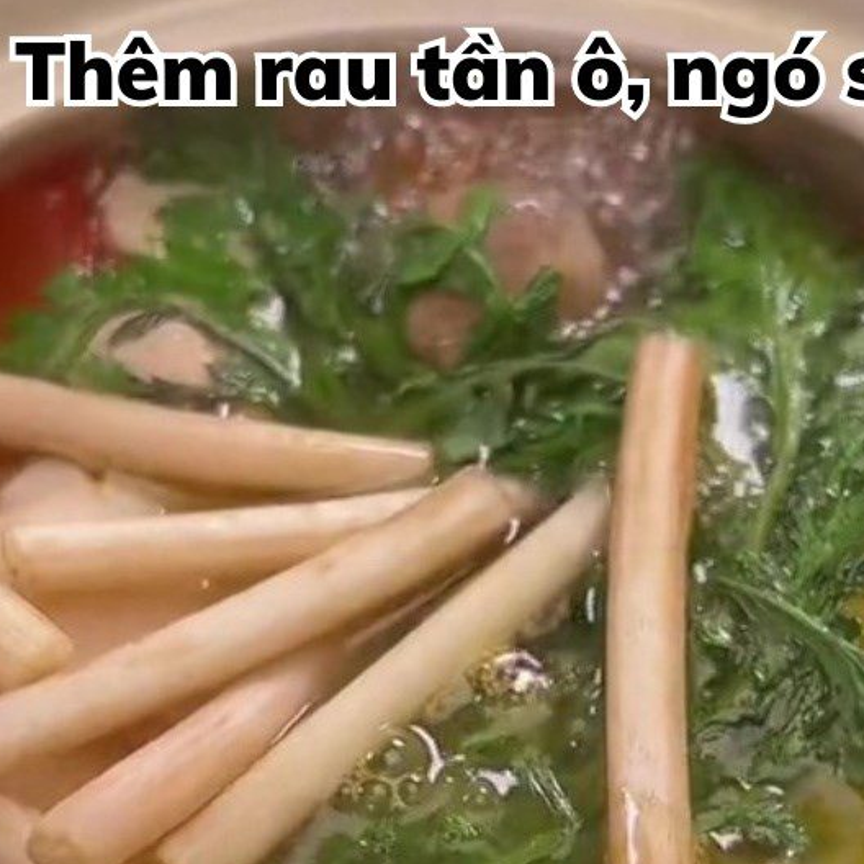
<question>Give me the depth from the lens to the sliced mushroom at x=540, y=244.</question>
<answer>46.5cm</answer>
